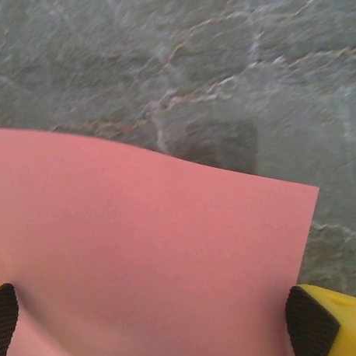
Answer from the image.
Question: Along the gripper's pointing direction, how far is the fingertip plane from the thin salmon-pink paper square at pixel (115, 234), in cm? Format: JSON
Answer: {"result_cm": 1.5}

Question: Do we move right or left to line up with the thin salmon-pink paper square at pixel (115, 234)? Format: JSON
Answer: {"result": "left"}

